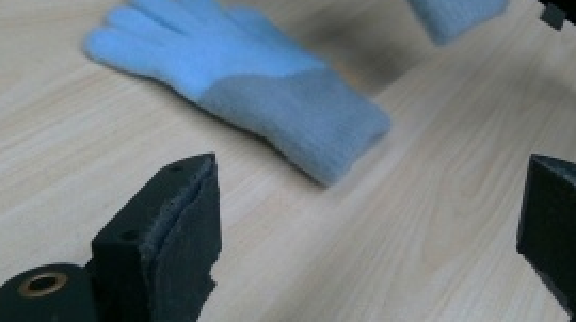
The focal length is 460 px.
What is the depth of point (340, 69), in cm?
25.2
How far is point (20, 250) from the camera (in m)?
0.136
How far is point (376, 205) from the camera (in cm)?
19.7
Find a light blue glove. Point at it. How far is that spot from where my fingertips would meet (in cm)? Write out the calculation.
Where the fingertips would meet: pixel (370, 186), depth ≈ 11.4 cm
Light blue glove: pixel (216, 52), depth ≈ 20.8 cm
Forward = object depth − fingertip depth = 20.8 − 11.4 = 9.4 cm
Right of the fingertips ≈ -6.1 cm
Down from the fingertips ≈ -5.4 cm
Distance = √(forward² + right² + down²) = √(9.4² + (-6.1)² + (-5.4)²) = 12.4 cm
